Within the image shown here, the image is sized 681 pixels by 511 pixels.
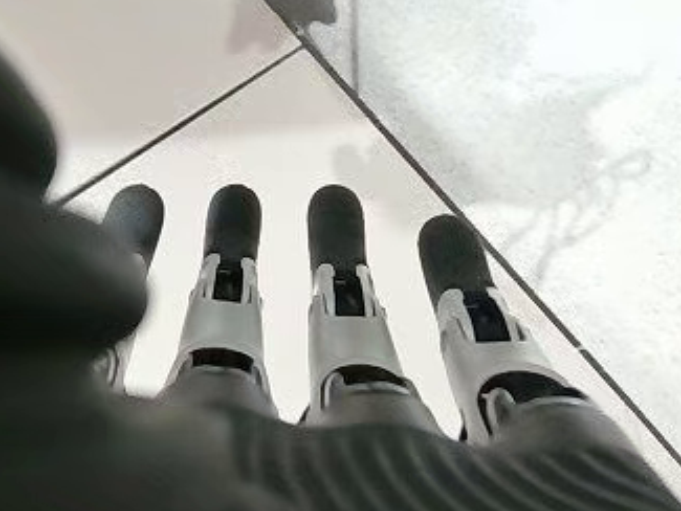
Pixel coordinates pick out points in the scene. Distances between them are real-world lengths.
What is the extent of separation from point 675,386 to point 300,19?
454 millimetres

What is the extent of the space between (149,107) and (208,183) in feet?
0.159

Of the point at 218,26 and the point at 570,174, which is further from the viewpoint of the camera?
the point at 570,174

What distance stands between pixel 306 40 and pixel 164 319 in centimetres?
38.5

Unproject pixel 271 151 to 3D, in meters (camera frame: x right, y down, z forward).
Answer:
(-0.040, -0.061, 0.362)

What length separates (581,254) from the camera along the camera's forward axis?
581mm

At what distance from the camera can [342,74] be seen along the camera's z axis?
1.816 feet

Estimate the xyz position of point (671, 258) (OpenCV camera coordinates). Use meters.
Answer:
(0.263, -0.001, 0.570)

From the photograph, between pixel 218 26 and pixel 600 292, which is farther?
pixel 600 292

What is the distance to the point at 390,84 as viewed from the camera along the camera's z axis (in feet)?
1.804

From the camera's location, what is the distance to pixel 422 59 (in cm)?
53.7

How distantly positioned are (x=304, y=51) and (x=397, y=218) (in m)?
0.156

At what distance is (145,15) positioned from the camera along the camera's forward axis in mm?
337

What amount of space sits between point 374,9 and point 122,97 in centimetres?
30.9

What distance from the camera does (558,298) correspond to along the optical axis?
600 mm

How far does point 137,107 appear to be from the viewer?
0.286 m

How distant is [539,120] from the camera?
21.36 inches

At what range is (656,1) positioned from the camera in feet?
1.624

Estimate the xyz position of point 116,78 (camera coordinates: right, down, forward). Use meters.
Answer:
(-0.109, -0.087, 0.285)

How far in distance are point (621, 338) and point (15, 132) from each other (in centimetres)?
60.9
